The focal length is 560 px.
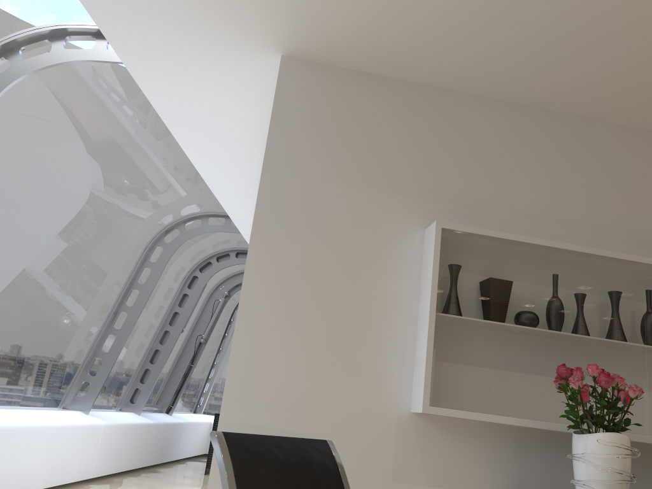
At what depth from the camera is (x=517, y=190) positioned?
3112 millimetres

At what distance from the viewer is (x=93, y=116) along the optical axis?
466 cm

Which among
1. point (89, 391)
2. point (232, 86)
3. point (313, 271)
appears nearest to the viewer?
point (313, 271)

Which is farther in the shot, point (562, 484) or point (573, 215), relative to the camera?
point (573, 215)

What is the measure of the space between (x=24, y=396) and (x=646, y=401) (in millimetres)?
5511

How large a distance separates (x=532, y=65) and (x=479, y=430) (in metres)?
1.86

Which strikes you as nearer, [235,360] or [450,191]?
[235,360]

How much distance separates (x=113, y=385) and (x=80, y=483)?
5.04ft

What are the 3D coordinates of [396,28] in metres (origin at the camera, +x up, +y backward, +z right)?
(1.06, -2.77, 0.35)

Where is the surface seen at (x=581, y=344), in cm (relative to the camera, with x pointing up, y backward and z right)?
(-49, -275, 124)

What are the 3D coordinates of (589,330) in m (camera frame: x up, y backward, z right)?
(-0.42, -2.77, 1.29)

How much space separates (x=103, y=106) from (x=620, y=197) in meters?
3.83

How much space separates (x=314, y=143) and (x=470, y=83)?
945 millimetres

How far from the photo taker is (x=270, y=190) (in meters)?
2.88

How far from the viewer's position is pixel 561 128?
327 centimetres

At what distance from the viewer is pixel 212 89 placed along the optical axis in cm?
354

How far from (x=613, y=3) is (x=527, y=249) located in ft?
3.82

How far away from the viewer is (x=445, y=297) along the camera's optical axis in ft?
8.86

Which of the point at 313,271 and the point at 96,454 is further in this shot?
the point at 96,454

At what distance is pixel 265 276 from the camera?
9.07ft

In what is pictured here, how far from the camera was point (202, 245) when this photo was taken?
8.01 m

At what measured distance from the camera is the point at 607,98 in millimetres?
3109

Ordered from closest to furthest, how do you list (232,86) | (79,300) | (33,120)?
(232,86) < (33,120) < (79,300)
